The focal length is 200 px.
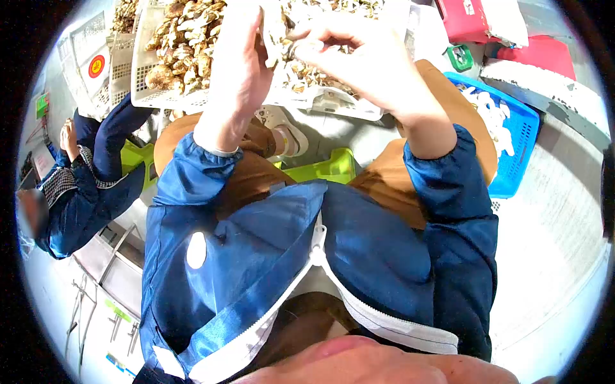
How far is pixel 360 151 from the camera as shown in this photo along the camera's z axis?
800 mm

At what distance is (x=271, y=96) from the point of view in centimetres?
41.0

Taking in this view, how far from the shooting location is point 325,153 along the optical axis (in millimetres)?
804

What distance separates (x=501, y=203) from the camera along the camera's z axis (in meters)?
0.639

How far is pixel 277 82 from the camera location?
1.336 ft

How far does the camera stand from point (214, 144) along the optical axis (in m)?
0.208

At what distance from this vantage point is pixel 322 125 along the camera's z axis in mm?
737

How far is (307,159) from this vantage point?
840 mm

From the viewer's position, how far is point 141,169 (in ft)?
2.350

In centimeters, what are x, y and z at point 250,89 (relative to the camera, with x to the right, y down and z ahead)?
(-7.2, -11.1, 18.1)
